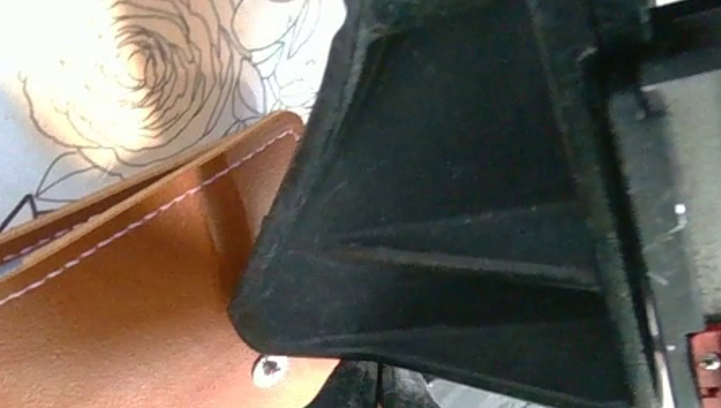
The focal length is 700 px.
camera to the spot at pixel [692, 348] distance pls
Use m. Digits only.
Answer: 0.076
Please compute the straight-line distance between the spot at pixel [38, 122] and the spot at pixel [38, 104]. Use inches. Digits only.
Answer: 0.1
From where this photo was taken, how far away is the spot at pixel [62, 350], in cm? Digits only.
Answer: 11.6
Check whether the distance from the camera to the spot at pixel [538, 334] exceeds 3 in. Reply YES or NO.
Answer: YES
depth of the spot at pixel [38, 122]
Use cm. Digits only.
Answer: 11.5
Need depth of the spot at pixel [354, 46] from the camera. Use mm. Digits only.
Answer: 80
